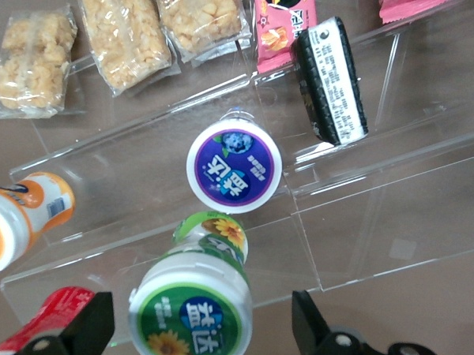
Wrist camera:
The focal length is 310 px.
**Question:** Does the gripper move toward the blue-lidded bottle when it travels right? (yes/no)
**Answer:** Yes

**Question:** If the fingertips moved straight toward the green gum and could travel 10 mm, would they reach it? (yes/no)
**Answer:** No

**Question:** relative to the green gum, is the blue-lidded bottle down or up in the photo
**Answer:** up

